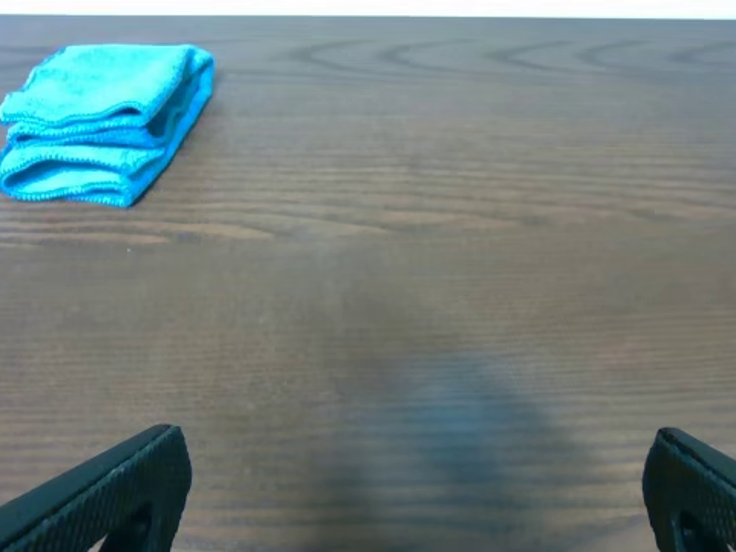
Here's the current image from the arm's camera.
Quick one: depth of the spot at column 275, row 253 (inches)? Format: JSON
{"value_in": 12.0}
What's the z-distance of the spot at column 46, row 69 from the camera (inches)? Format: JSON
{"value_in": 14.7}
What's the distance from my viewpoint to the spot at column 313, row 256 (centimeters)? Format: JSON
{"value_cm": 30.3}
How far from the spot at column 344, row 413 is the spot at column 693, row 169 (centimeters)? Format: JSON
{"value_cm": 32.4}
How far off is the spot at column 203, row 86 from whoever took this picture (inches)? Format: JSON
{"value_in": 16.3}
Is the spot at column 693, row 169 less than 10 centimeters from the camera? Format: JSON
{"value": false}
